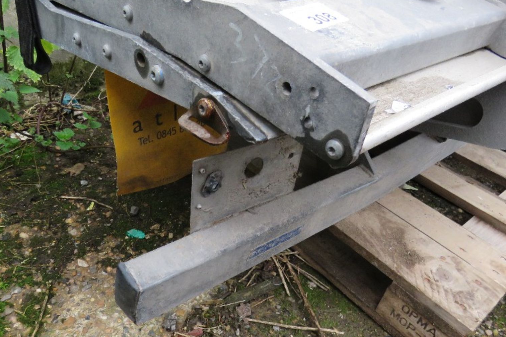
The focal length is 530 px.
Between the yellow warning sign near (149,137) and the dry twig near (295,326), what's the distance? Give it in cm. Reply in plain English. Roughly 52.8 cm.
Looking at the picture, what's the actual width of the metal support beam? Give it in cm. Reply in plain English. My estimate is 8.0 cm.
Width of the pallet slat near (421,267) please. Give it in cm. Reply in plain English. About 12.3 cm across.
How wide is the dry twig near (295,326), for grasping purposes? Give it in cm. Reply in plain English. That'd be about 0.6 cm.
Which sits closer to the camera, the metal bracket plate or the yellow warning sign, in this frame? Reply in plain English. Should be the metal bracket plate.
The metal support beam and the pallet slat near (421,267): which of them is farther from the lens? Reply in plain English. The more distant is the pallet slat.
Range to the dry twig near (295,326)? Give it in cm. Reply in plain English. 119.9 cm.
